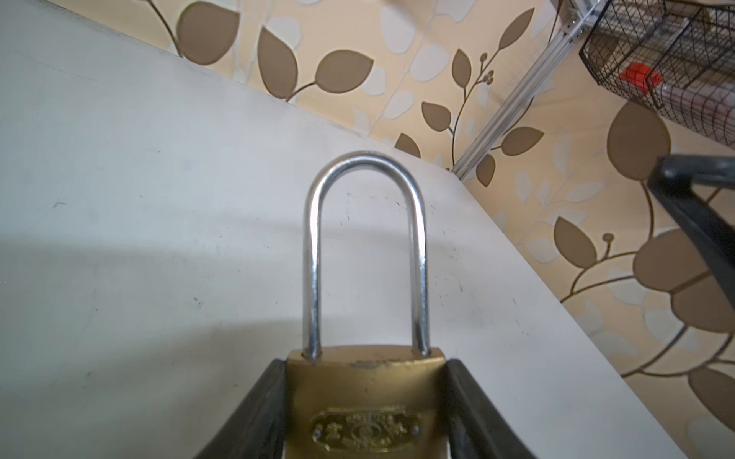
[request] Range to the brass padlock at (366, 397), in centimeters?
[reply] 8cm
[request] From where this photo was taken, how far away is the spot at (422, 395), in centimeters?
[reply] 8cm
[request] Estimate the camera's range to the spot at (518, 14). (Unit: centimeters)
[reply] 52cm
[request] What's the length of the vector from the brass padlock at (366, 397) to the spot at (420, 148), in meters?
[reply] 0.66m
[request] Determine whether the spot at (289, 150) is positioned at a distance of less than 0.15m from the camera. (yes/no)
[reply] No
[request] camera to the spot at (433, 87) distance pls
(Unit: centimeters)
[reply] 57cm
